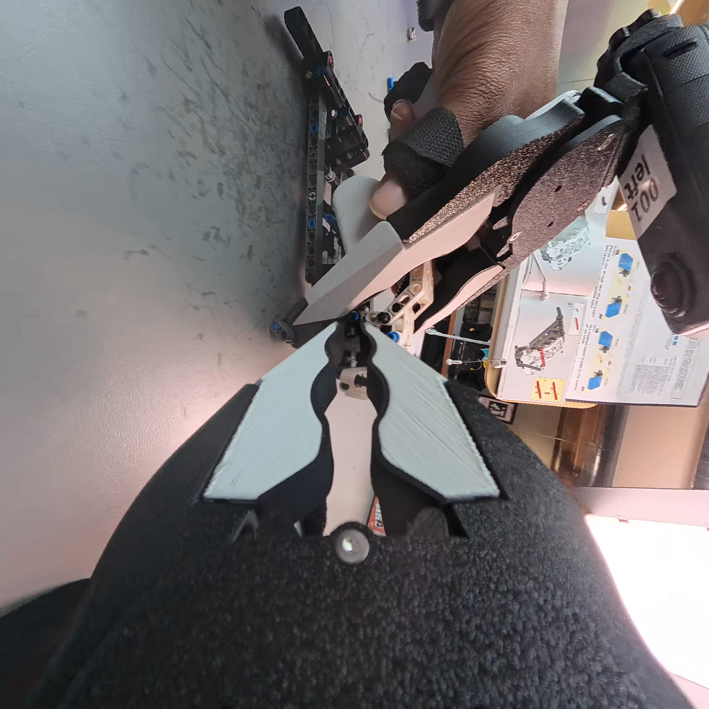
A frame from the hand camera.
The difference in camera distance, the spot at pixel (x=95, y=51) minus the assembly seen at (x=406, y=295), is -0.08 meters.
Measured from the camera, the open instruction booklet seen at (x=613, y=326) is 0.52 meters away.
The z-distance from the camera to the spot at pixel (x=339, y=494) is 0.35 meters.
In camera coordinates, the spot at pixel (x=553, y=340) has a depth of 0.52 meters.
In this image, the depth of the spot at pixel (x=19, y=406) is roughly 0.09 meters.
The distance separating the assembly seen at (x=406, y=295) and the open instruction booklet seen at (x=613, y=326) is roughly 0.56 meters.
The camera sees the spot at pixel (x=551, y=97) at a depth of 0.14 meters.
